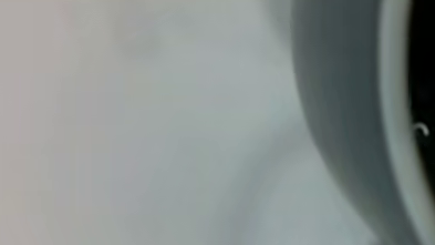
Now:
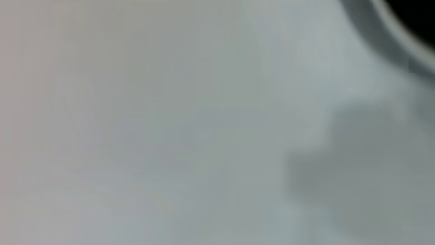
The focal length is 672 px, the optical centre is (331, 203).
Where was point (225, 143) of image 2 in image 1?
out of view
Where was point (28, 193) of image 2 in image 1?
out of view
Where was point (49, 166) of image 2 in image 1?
out of view
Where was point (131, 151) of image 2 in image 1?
out of view
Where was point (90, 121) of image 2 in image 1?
out of view
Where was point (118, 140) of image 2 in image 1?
out of view
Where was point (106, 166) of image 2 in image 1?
out of view
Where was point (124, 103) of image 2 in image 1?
out of view
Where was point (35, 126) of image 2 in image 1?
out of view
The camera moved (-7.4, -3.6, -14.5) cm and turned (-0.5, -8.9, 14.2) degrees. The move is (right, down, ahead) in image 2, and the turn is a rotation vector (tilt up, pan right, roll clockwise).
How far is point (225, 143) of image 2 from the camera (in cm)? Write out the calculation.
Same point in image 1: out of view, so can't triangulate
Estimated depth ≈ 30.2 cm
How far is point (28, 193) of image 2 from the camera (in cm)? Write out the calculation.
Same point in image 1: out of view, so can't triangulate
Estimated depth ≈ 30.8 cm
